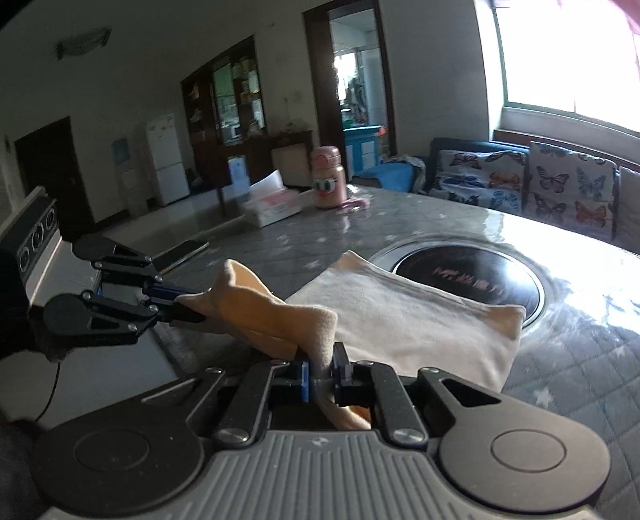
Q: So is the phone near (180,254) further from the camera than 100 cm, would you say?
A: no
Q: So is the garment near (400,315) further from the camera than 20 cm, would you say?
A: yes
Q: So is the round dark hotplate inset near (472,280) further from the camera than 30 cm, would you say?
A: yes
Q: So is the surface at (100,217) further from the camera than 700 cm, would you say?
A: no
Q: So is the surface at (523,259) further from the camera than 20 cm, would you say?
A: yes
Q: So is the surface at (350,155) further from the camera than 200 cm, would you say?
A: yes
